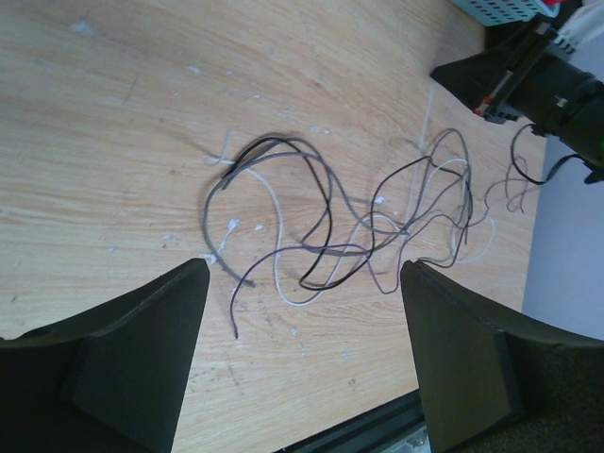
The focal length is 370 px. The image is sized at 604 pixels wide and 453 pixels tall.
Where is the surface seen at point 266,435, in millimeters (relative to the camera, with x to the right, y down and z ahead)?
(-33, 189, 333)

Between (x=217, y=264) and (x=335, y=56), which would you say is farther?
(x=335, y=56)

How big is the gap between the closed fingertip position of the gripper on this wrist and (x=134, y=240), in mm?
134

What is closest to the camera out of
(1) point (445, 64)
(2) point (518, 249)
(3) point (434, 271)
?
(3) point (434, 271)

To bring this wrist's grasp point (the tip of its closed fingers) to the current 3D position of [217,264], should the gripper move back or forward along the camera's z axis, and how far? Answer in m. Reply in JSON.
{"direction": "forward", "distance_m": 0.130}

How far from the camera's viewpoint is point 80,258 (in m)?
0.22

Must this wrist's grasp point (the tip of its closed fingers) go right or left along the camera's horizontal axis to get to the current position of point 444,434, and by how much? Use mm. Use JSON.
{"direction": "right", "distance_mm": 46}

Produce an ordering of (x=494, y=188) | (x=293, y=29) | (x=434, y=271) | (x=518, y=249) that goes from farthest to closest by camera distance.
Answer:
(x=518, y=249) > (x=494, y=188) > (x=293, y=29) > (x=434, y=271)

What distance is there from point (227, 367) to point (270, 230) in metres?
0.12

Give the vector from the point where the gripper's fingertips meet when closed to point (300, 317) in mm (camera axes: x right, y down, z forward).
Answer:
(4, 66, 195)

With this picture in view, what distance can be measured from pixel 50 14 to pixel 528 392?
10.20 inches

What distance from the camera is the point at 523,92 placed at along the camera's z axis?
35.1 cm

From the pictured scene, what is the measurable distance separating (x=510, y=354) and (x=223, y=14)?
0.27 m

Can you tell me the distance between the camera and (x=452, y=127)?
48.9 centimetres

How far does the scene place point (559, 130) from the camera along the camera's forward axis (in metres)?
0.34

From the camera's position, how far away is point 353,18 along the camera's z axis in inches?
13.54

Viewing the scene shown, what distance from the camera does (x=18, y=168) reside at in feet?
0.63

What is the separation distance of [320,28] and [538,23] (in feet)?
0.65

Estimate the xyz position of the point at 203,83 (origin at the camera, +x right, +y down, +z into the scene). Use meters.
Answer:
(-0.069, -0.100, 0.255)

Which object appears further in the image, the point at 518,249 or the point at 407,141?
the point at 518,249

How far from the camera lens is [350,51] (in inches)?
13.64

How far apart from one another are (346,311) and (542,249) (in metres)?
0.63

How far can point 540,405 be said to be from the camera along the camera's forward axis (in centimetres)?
6.2

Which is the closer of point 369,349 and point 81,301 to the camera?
point 81,301

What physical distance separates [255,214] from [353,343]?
0.20m

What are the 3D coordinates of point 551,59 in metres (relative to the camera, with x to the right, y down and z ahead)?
(0.232, -0.156, 0.340)

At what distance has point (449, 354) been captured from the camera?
0.324 feet
